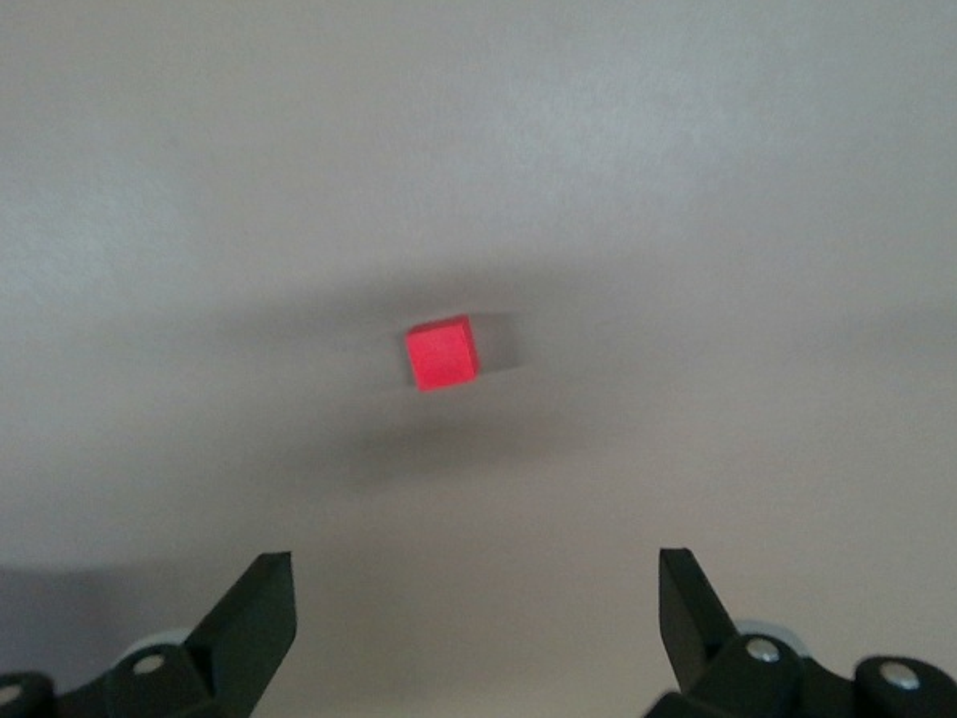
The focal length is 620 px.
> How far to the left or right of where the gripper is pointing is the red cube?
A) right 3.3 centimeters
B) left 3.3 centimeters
B)
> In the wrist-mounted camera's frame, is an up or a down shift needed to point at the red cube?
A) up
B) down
A)
